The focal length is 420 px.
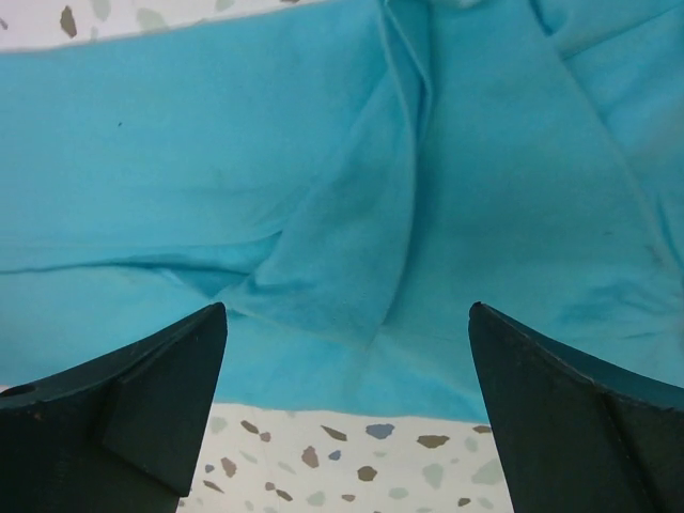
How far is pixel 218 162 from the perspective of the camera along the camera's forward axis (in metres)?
0.208

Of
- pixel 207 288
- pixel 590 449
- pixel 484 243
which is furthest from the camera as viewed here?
pixel 207 288

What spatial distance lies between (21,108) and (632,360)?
1.108ft

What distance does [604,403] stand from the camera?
7.0cm

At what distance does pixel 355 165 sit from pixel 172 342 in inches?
4.56

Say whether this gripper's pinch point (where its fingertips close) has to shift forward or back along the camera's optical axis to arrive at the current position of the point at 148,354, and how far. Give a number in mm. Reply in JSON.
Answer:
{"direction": "back", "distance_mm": 54}

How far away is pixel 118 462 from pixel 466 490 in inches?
9.50

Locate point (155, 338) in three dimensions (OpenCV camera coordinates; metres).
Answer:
(-0.050, 0.019, 0.107)

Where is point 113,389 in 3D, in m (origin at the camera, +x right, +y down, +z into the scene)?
(-0.045, 0.024, 0.078)

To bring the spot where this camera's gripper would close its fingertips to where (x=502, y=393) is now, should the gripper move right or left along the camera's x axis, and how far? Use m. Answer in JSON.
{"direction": "right", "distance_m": 0.044}

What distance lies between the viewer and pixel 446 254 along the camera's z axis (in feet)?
0.648

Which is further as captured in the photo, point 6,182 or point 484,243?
point 6,182

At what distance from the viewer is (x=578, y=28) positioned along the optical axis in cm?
14.8

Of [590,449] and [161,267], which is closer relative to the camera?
[590,449]

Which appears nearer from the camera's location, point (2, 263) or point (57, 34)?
point (57, 34)

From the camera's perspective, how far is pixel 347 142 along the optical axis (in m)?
0.186

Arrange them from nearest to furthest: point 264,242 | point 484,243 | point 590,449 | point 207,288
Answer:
point 590,449 → point 484,243 → point 264,242 → point 207,288

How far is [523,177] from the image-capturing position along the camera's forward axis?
175 millimetres

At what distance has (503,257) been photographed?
191mm

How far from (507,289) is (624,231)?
5.3 centimetres

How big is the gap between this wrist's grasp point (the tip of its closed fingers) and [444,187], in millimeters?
76

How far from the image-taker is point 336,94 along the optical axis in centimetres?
18.0

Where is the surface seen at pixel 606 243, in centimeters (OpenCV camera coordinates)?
(10.8, -0.8, 17.7)

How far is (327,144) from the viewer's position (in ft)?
0.626

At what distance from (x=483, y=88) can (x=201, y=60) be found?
0.124 metres

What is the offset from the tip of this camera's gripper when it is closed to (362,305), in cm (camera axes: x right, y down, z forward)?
(0.8, 0.3, 6.3)

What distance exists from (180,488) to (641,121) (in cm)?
19.5
